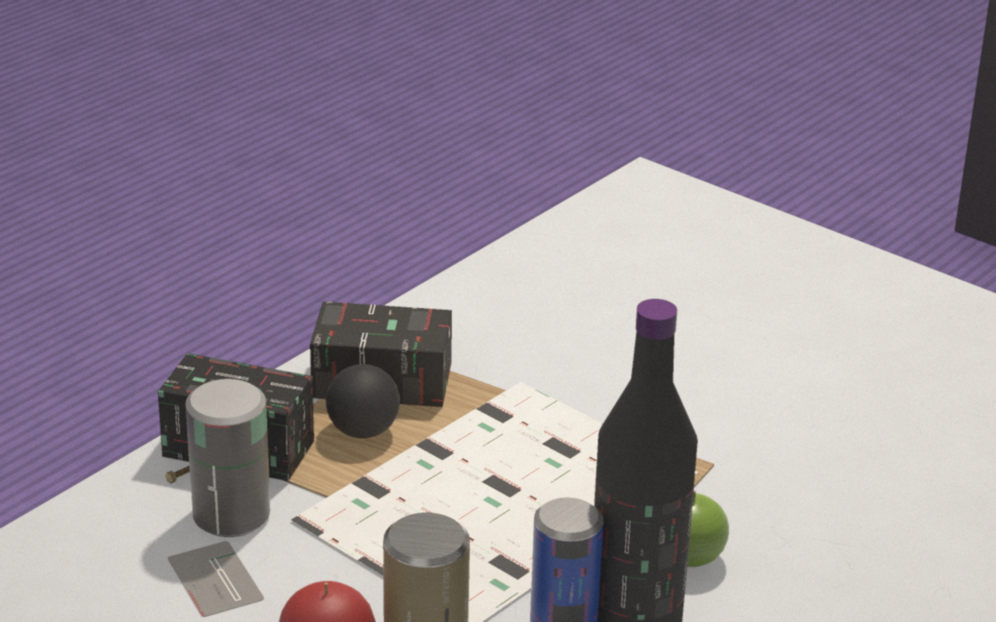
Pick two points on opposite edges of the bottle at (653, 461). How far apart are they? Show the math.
Physical size ≈ 7.4 cm
Opposite edges: (597, 458), (695, 464)
Apparent size = √((695 − 597)² + (464 − 458)²) = 98 px
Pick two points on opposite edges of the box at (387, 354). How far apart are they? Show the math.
Physical size ≈ 12.9 cm
Opposite edges: (310, 349), (450, 358)
Apparent size = √((450 − 310)² + (358 − 349)²) = 140 px
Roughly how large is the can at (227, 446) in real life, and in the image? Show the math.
Physical size ≈ 13.3 cm
Opposite edges: (225, 379), (231, 536)
Apparent size = √((231 − 225)² + (536 − 379)²) = 157 px
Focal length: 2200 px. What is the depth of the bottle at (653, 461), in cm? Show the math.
Depth = focal length × physical size ÷ apparent size = 2200 × 7.4 ÷ 98 = 166.1 cm
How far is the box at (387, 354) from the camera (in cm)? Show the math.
Depth = focal length × physical size ÷ apparent size = 2200 × 12.9 ÷ 140 = 202.7 cm
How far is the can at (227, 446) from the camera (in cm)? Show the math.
Depth = focal length × physical size ÷ apparent size = 2200 × 13.3 ÷ 157 = 186.4 cm
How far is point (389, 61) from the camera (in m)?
4.35
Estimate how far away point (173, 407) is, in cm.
191.7
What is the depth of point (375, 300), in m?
3.57
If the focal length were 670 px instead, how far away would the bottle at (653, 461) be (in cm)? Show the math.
Depth = focal length × physical size ÷ apparent size = 670 × 7.4 ÷ 98 = 50.6 cm
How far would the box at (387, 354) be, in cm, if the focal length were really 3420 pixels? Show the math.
Depth = focal length × physical size ÷ apparent size = 3420 × 12.9 ÷ 140 = 315.1 cm
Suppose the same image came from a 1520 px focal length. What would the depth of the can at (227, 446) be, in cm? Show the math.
Depth = focal length × physical size ÷ apparent size = 1520 × 13.3 ÷ 157 = 128.8 cm
